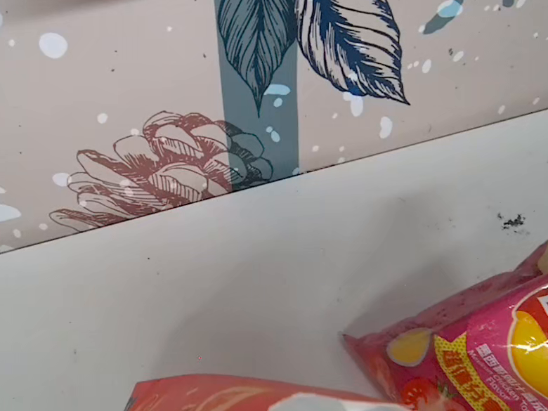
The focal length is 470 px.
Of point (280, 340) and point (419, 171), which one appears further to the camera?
point (419, 171)

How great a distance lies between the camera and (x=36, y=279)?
48.9 cm

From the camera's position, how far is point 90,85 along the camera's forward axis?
451mm

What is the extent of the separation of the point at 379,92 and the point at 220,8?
0.22m

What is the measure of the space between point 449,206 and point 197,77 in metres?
0.31

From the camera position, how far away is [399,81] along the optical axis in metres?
0.59

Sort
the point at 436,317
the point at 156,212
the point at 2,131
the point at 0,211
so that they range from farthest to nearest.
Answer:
the point at 156,212, the point at 0,211, the point at 2,131, the point at 436,317

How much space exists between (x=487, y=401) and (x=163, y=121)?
1.232 ft

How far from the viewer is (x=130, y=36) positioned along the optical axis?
438mm

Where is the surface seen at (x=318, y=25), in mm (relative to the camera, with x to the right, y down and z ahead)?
(40, -167, 505)

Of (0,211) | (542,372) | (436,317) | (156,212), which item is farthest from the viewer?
(156,212)

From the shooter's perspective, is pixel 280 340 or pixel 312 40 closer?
pixel 280 340

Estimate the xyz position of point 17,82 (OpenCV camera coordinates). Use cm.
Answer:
(-24.1, -10.7, 42.2)

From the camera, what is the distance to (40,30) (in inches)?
15.89

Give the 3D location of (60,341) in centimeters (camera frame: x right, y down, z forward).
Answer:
(-21.5, 12.8, 44.1)

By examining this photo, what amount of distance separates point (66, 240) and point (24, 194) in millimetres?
68

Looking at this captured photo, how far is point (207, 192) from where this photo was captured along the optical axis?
23.00 inches

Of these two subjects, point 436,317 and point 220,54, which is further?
point 220,54

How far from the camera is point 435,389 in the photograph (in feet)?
1.19

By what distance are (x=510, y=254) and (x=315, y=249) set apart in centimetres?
19.6

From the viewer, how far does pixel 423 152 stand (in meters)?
0.63

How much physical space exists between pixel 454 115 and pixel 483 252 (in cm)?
19.8

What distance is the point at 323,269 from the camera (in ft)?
1.67
